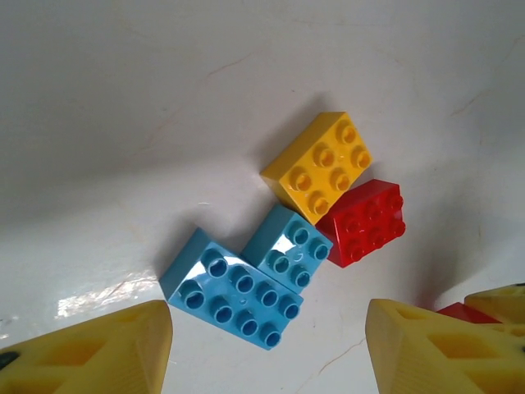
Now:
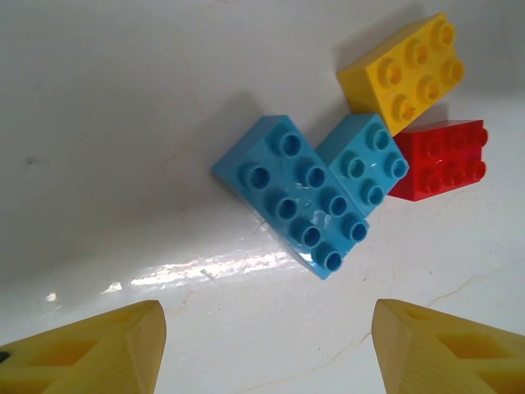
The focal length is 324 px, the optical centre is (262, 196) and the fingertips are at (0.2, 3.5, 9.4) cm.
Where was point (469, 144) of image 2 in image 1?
[387, 210]
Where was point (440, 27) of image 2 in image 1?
[342, 130]
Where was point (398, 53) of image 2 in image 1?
[306, 160]
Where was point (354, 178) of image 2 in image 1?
[281, 273]
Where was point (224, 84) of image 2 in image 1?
[157, 213]
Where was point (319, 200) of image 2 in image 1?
[253, 296]
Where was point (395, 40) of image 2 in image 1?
[304, 145]
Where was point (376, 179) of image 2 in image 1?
[303, 264]
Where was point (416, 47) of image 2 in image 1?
[321, 153]
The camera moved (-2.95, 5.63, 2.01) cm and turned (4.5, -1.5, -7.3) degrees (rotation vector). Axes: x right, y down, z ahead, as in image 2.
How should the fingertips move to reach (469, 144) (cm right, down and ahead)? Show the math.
Same point in image 1: (387, 210)
Lens distortion: small
Without the rotation = (387, 210) rotated by (-4.5, 1.5, 7.3) degrees = (393, 253)
Disparity in y = 253 − 144 = 109 px
Pixels from centre = 253 − 196 = 57 px
Depth = (focal length × move down − pixels from centre × move ahead) / disparity = (324 × 5.63 − 57 × 2.01) / 109 = (1824.12 − 114.57) / 109 = 1709.55 / 109 = 15.7 cm
Right of the camera = (x − centre x) × depth / focal length = (469 − 262) × 15.7 / 324 = 10.0 cm
Down from the camera = (y − centre y) × depth / focal length = (144 − 196) × 15.7 / 324 = -2.5 cm
Offset = (right, down, depth) − fingertips = (10.0, -2.5, 15.7) − (0.2, 3.5, 9.4) = (9.8, -6.0, 6.3) cm
Would closing now pinch that exact spot? no
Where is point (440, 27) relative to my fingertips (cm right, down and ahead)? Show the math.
Same point in image 1: (342, 130)
Lens distortion: small
Without the rotation = (342, 130) rotated by (-4.5, 1.5, 7.3) degrees = (356, 167)
Disparity in y = 167 − 27 = 140 px
Pixels from centre = 167 − 196 = -29 px
Depth = (focal length × move down − pixels from centre × move ahead) / disparity = (324 × 5.63 − (-29) × 2.01) / 140 = (1824.12 − (-58.29)) / 140 = 1882.41 / 140 = 13.4 cm
Right of the camera = (x − centre x) × depth / focal length = (440 − 262) × 13.4 / 324 = 7.4 cm
Down from the camera = (y − centre y) × depth / focal length = (27 − 196) × 13.4 / 324 = -7.0 cm
Offset = (right, down, depth) − fingertips = (7.4, -7.0, 13.4) − (0.2, 3.5, 9.4) = (7.2, -10.5, 4.0) cm
Would closing now pinch that exact spot? no
